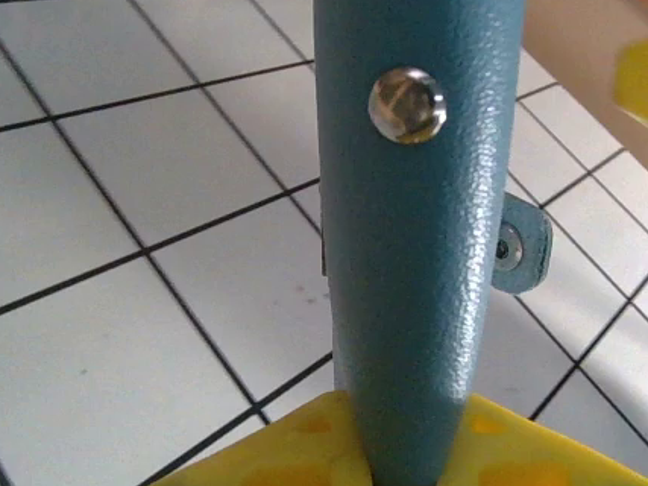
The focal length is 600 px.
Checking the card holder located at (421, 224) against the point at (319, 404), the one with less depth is the card holder located at (421, 224).
